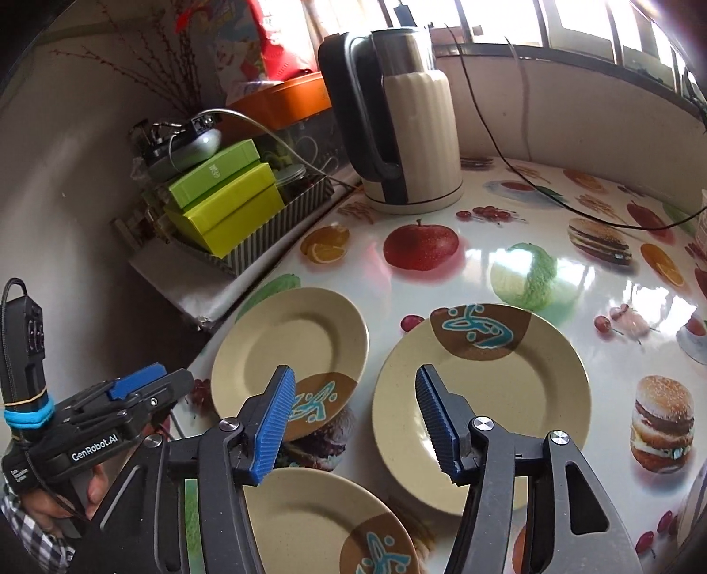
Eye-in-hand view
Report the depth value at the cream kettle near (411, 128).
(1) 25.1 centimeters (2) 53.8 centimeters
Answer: 1
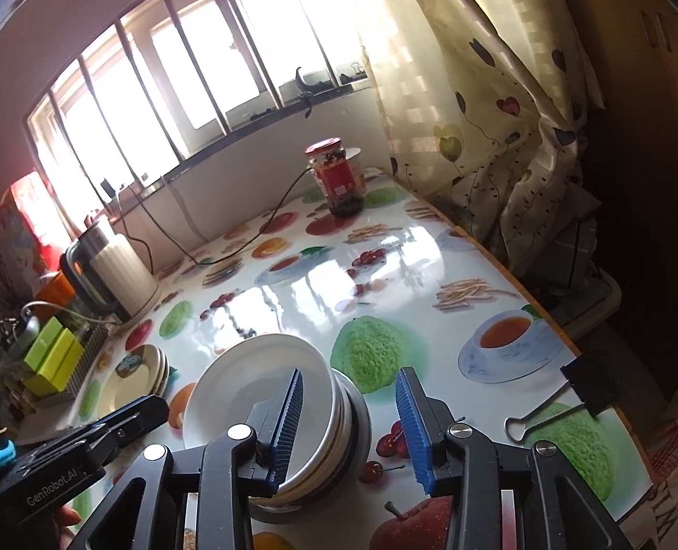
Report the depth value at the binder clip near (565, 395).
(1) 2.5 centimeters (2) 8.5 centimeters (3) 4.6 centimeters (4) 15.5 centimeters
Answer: 4
